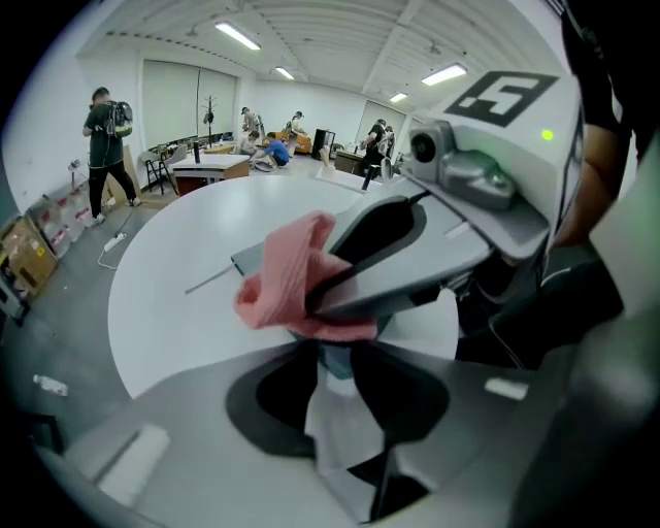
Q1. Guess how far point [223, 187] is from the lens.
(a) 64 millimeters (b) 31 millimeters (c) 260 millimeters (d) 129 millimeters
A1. (c) 260 millimeters

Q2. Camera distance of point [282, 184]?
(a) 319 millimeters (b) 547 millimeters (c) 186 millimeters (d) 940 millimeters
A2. (a) 319 millimeters

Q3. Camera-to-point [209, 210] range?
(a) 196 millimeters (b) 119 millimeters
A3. (a) 196 millimeters

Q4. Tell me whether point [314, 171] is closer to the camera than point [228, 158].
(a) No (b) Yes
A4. (a) No

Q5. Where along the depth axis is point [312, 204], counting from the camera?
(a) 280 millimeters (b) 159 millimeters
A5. (a) 280 millimeters

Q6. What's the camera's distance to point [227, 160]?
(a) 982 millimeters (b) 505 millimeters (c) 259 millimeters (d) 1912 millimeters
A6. (a) 982 millimeters

